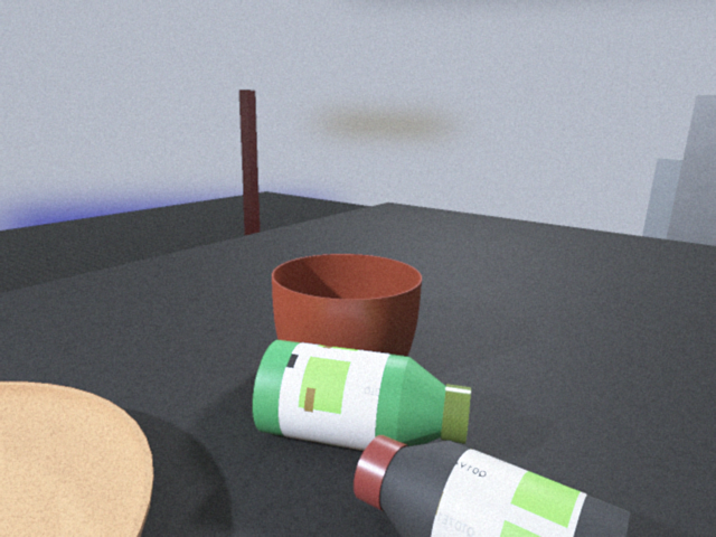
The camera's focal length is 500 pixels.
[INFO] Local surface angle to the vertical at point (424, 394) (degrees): 44°
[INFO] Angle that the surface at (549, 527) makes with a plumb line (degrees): 59°
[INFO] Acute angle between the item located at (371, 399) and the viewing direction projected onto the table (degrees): 77°
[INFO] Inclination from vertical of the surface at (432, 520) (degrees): 22°
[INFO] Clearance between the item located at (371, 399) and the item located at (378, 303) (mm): 9mm
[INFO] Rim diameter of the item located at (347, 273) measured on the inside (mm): 105mm
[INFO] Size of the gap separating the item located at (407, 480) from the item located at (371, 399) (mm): 10mm
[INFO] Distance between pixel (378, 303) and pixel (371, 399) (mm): 73mm
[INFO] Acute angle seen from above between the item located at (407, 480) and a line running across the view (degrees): 34°
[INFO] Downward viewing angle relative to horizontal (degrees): 17°
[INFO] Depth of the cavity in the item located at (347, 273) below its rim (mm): 63mm
